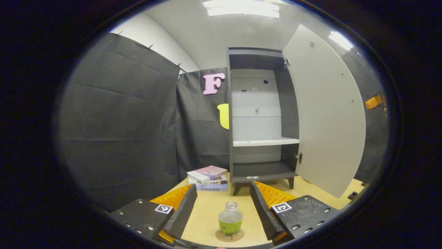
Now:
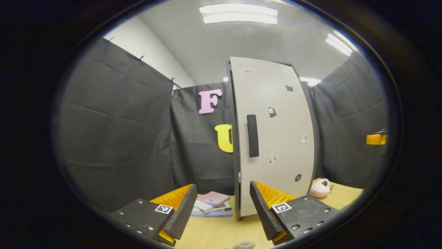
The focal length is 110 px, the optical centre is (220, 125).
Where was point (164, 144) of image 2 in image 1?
[170, 122]
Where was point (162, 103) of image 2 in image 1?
[169, 85]
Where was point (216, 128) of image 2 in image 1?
[218, 107]
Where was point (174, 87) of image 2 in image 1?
[181, 72]
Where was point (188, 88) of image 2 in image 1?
[193, 72]
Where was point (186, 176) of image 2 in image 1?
[188, 151]
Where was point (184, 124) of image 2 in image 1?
[189, 104]
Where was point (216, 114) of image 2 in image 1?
[219, 95]
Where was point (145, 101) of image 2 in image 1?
[153, 83]
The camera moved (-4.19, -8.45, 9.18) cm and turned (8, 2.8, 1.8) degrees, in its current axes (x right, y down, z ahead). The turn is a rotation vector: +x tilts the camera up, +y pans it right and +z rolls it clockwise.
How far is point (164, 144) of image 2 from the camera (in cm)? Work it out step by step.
In image 1: (170, 122)
Lens distortion: too large to triangulate
Depth ≈ 98.0 cm
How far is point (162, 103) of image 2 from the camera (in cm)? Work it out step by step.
In image 1: (169, 85)
Lens distortion: too large to triangulate
Depth ≈ 107.3 cm
